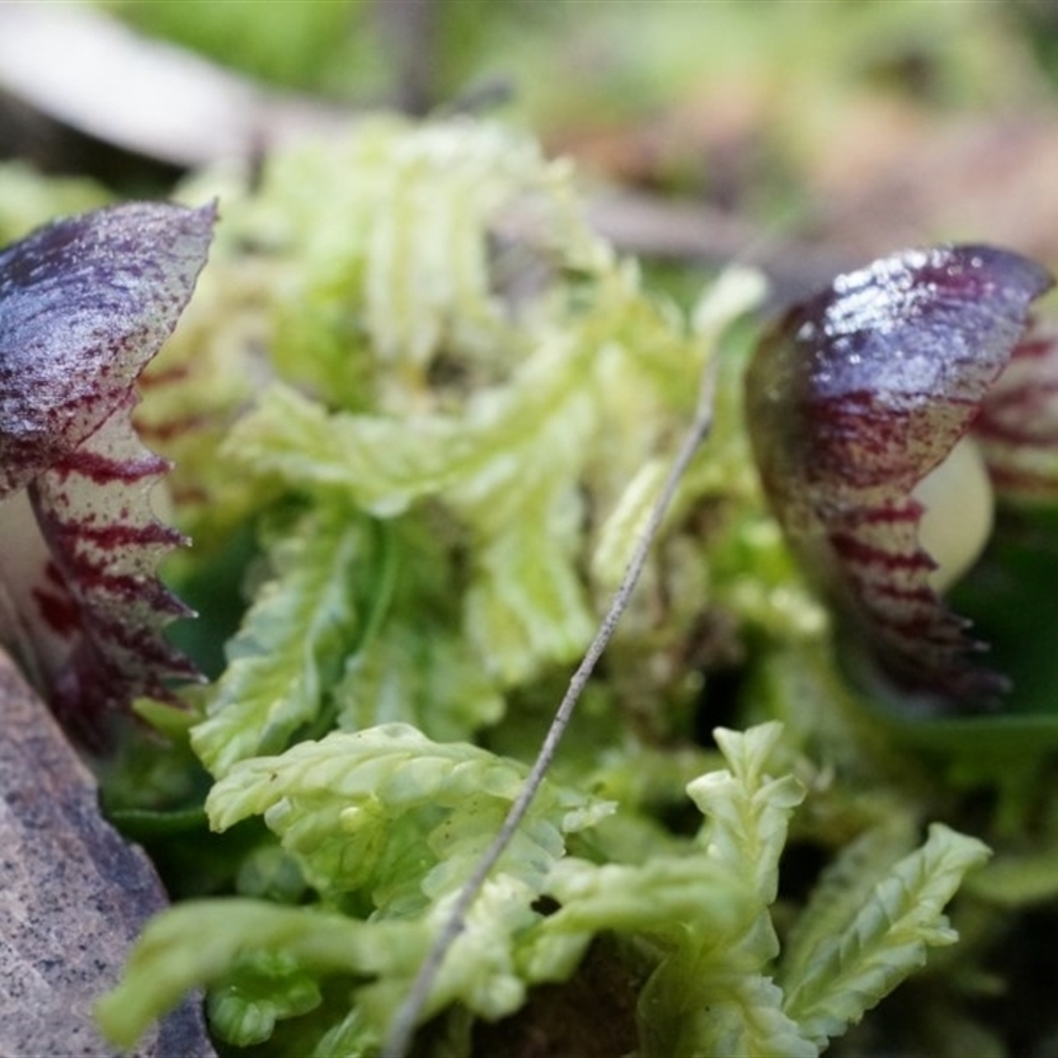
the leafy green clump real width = 2.4 cm
